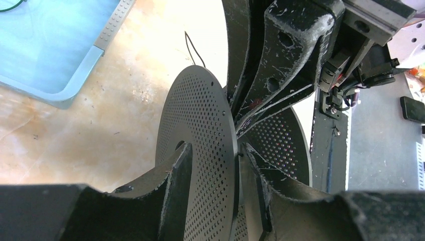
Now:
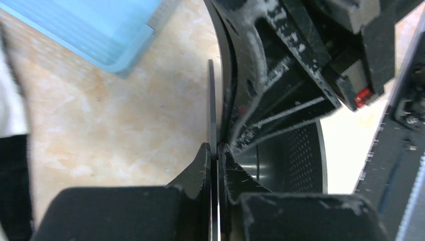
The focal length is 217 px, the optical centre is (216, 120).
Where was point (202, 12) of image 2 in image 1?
[144, 32]
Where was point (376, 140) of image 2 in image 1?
[312, 132]
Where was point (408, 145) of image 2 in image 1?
[336, 131]
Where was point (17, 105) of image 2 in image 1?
out of view
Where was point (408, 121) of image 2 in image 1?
[332, 112]
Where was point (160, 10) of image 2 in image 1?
[107, 30]
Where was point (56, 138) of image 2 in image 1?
out of view
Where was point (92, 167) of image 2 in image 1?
hidden
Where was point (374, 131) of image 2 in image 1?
[311, 124]
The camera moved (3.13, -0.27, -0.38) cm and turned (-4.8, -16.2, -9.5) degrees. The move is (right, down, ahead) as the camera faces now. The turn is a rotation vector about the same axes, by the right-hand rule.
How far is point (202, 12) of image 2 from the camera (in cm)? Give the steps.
In image 1: (144, 32)
Lens distortion: small
Without the rotation = (144, 32) rotated by (4.8, 16.2, 9.5) degrees = (223, 9)
Disparity in x = 223 - 202 = 21 px
Pixels from centre = 223 - 216 = 7 px
Depth = (focal length × move right - pixels from centre × move ahead) / disparity = (217 × 3.13 - 7 × (-0.38)) / 21 = (679.21 - (-2.66)) / 21 = 681.87 / 21 = 32.5 cm
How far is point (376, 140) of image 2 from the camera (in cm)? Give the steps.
In image 1: (312, 132)
Lens distortion: small
Without the rotation = (312, 132) rotated by (4.8, 16.2, 9.5) degrees = (395, 139)
Disparity in x = 395 - 376 = 19 px
Pixels from centre = 395 - 216 = 179 px
Depth = (focal length × move right - pixels from centre × move ahead) / disparity = (217 × 3.13 - 179 × (-0.38)) / 19 = (679.21 - (-68.02)) / 19 = 747.23 / 19 = 39.3 cm
